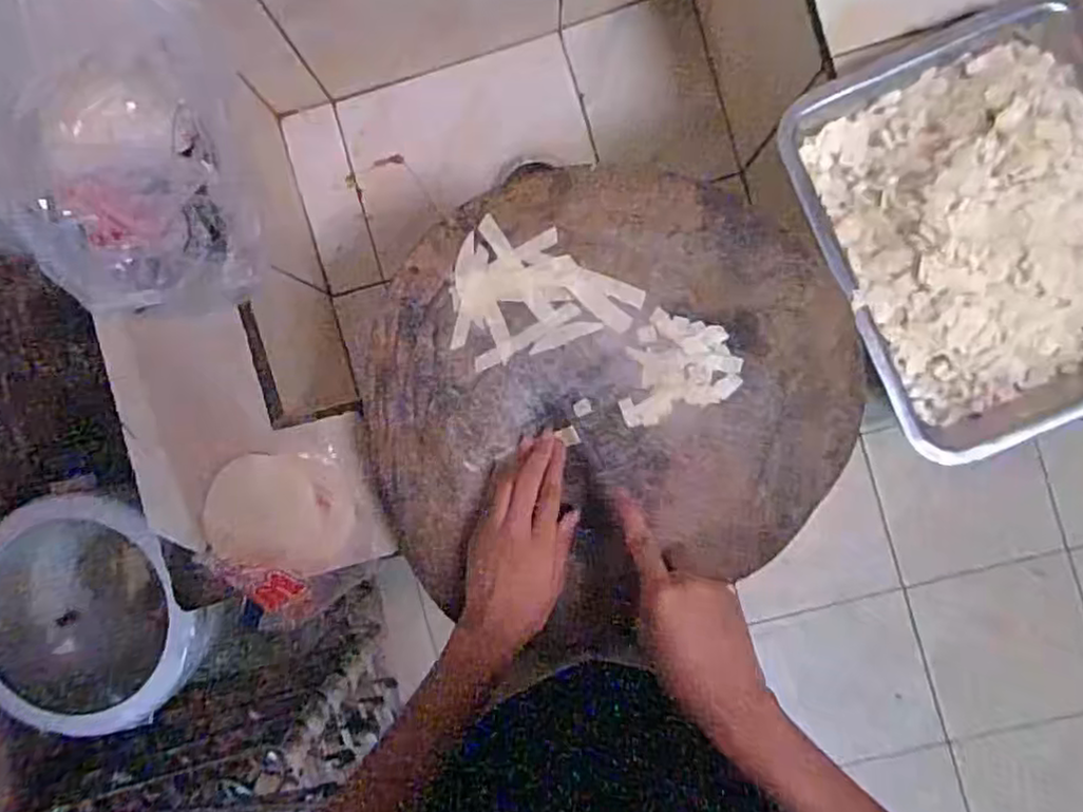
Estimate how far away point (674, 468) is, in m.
0.522
